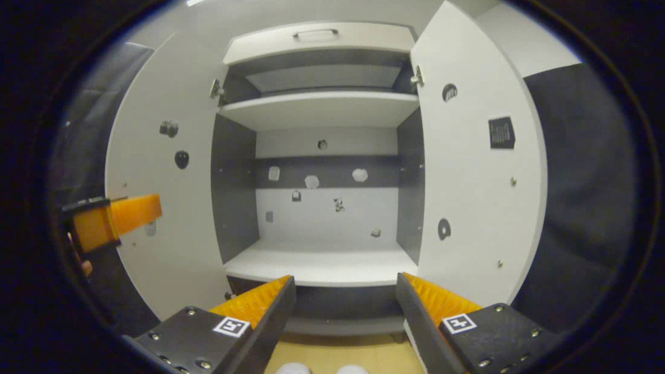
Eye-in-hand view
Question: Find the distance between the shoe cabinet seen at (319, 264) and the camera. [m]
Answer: It's 0.474 meters away.

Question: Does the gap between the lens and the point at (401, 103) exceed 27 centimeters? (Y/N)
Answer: Y.

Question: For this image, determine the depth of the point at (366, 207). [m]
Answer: Depth: 0.649 meters.

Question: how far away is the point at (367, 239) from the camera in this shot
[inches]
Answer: It's roughly 25.7 inches from the lens.

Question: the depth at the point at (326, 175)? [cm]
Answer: Maybe 65.6 centimeters.

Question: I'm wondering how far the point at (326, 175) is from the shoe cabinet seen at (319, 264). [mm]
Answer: 332 millimeters

